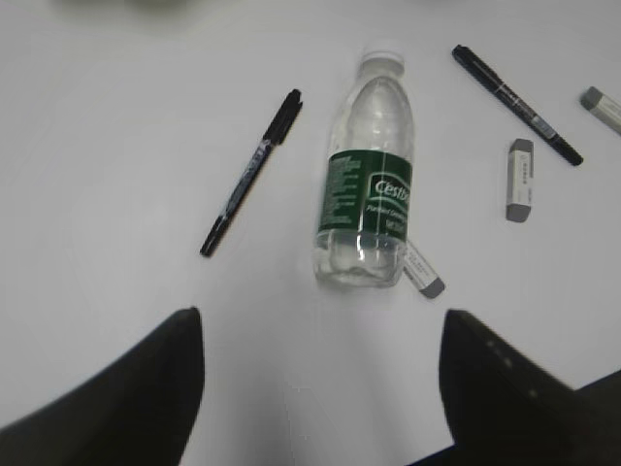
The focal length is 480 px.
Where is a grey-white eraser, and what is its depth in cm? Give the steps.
Location: (424, 273)
Edges: (409, 278), (428, 264)
Apparent size = √((428 - 409)² + (278 - 264)²) = 24 px
Actual size ≈ 1.7 cm
Depth = focal length · actual size / apparent size = 480 · 1.7 / 24 = 34.0 cm
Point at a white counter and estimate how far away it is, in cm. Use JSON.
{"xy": [117, 116], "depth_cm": 34.3}
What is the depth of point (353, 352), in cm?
33.0
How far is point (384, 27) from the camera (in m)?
0.399
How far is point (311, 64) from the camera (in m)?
0.379
